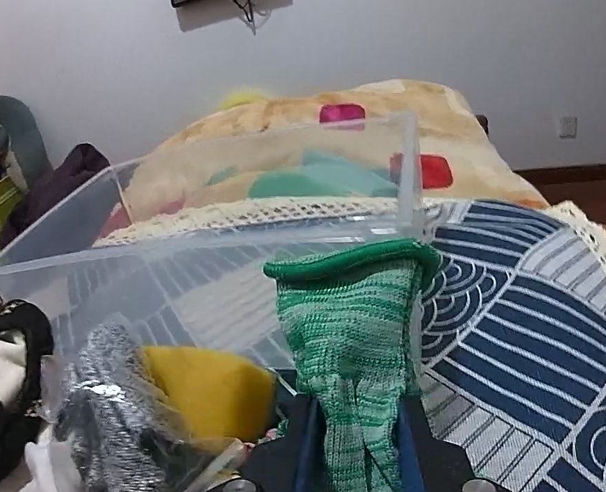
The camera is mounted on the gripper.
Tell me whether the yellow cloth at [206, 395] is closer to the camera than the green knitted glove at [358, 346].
No.
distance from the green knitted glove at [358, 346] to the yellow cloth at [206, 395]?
60 mm.
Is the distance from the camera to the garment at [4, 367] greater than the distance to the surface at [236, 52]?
No.
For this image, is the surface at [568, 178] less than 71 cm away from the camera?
No.
